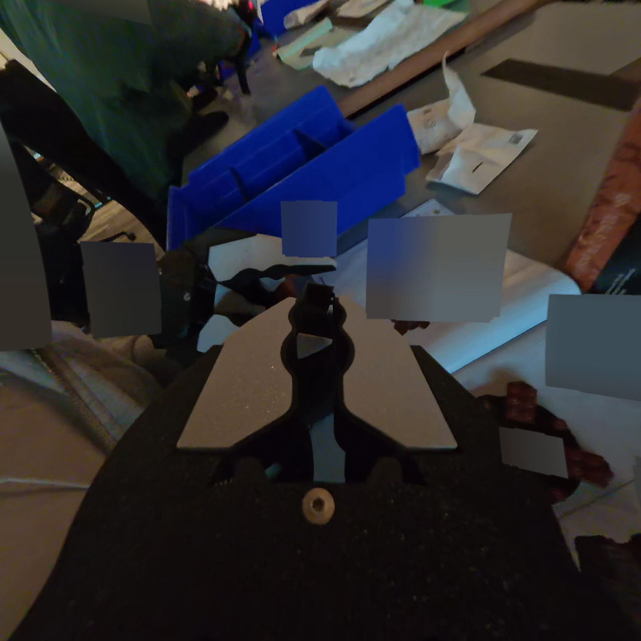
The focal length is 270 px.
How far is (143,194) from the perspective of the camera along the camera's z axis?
809 mm

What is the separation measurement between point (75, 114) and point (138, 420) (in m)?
1.00

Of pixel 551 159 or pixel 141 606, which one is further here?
pixel 551 159

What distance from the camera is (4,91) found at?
25.93 inches

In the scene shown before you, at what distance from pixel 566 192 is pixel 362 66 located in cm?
44.6

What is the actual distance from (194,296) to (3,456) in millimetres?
125

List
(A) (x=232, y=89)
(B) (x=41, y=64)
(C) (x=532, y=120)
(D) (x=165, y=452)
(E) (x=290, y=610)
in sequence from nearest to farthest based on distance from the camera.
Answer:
(E) (x=290, y=610), (D) (x=165, y=452), (C) (x=532, y=120), (B) (x=41, y=64), (A) (x=232, y=89)

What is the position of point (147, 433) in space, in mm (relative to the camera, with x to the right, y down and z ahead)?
(-42, 28, 66)

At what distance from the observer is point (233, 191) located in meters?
0.44

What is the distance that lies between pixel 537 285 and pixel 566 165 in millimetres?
173

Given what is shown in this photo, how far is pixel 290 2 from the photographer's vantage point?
1.05 metres

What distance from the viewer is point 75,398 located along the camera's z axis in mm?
181

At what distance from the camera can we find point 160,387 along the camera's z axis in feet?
0.83

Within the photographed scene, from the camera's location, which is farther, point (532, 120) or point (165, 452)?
point (532, 120)

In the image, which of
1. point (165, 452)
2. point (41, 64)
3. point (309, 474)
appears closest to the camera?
point (165, 452)

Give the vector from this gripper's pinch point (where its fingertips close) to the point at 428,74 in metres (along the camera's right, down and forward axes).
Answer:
(0.206, -0.453, 0.364)

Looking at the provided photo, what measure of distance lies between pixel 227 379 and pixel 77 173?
3.117 ft

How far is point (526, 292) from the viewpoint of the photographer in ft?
0.73

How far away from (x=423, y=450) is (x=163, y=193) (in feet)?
3.08

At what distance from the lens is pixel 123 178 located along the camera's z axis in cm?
77.3

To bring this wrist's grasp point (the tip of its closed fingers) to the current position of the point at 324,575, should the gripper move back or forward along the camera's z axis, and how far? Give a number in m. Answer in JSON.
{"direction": "back", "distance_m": 0.102}

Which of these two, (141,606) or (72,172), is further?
(72,172)

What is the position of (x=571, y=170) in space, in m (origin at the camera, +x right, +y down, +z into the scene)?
(0.262, -0.157, 0.280)

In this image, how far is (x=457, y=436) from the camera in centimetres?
6.5

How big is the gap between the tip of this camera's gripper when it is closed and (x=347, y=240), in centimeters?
23.2

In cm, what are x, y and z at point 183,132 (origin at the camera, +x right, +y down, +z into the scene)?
(-36.0, -49.5, 70.8)

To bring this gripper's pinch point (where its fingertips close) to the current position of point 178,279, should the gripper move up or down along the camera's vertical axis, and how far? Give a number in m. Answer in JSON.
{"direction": "up", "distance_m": 0.019}
